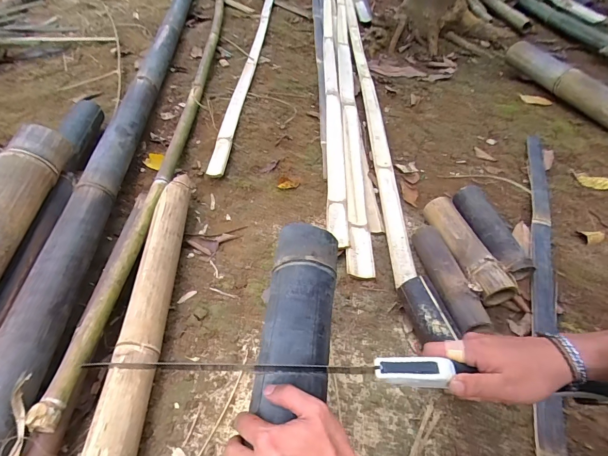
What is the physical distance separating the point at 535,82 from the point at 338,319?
1.130m

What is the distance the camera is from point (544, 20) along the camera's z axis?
152.2 cm

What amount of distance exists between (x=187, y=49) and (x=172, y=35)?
88 mm

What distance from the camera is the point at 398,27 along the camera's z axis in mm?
1459

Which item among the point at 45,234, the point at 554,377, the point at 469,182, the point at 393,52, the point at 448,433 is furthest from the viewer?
the point at 393,52

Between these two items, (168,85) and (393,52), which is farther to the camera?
(393,52)

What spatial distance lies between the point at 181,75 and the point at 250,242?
0.940 metres

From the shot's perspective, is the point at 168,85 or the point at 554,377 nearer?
the point at 554,377

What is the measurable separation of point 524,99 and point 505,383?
111.3 centimetres

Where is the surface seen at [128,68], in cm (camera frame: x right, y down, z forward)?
(-69.5, -63.4, 137.7)

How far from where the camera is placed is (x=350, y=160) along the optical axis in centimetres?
94.3

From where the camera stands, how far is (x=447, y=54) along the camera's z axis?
1.395 metres

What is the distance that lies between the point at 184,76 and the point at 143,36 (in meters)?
0.554

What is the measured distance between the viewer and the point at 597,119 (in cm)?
102.5

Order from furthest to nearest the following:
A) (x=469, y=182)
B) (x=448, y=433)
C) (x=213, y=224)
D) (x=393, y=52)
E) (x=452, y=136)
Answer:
(x=393, y=52)
(x=452, y=136)
(x=469, y=182)
(x=213, y=224)
(x=448, y=433)

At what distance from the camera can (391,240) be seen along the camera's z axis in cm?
75.7

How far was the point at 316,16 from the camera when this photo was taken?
178.3 centimetres

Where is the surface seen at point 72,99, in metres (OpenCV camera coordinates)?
(-0.790, -0.437, 1.182)

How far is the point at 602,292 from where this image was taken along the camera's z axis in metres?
0.671

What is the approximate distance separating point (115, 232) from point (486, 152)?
3.255 ft

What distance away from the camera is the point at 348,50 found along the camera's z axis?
4.584ft

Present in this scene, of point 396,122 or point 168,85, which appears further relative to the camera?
point 168,85

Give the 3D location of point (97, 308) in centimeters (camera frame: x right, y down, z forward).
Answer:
(-33.1, 13.0, 55.7)
